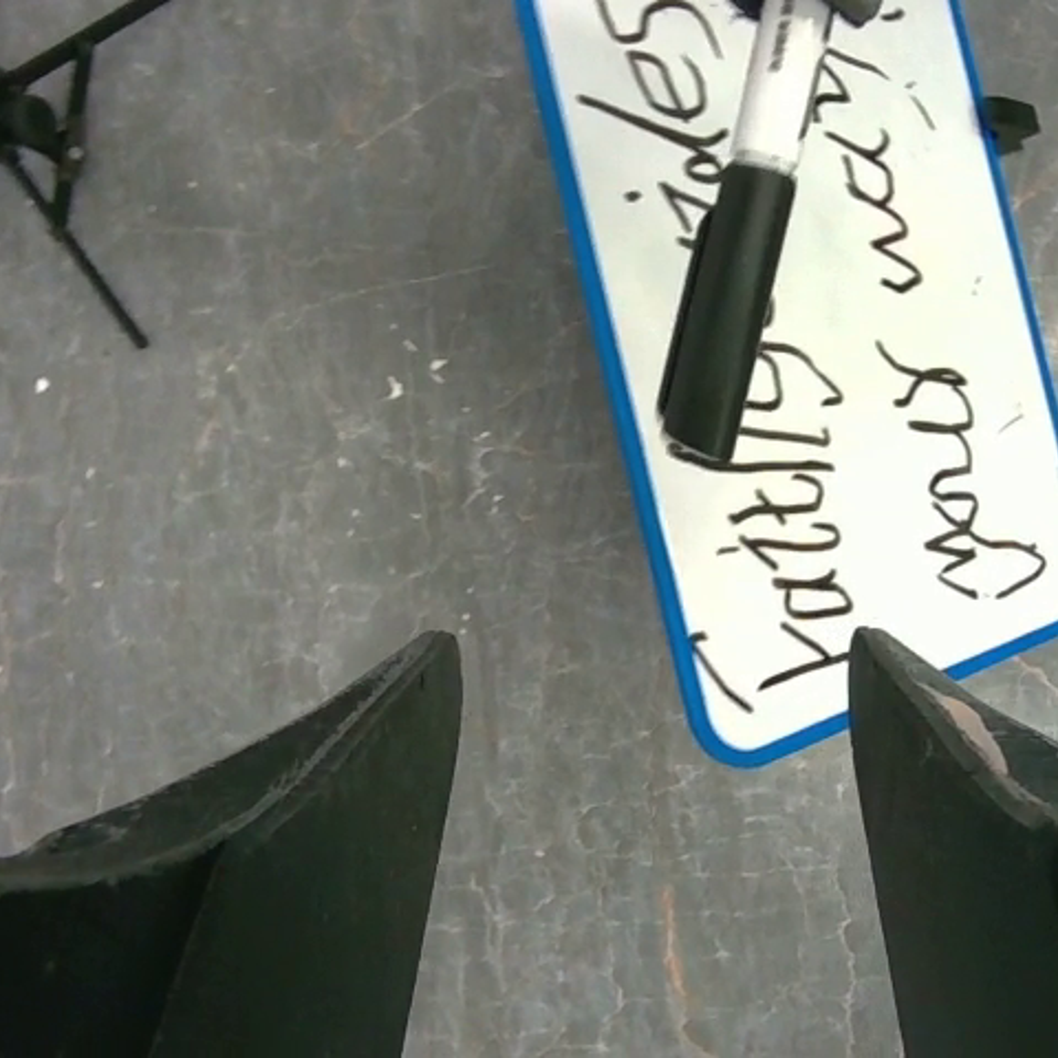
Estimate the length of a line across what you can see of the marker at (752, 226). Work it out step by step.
True span ≈ 1.1 cm
Edge pixels: (709, 216), (786, 234)
Apparent span = sqrt((786 - 709)^2 + (234 - 216)^2) = 79 px
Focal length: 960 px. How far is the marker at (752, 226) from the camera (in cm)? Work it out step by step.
Distance = focal length * true span / apparent span = 960 * 1.1 / 79 = 13.4 cm
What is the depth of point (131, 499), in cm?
49.9
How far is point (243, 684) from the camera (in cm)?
49.2
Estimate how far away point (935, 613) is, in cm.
34.7
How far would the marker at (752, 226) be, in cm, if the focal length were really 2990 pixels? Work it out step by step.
Distance = focal length * true span / apparent span = 2990 * 1.1 / 79 = 41.6 cm
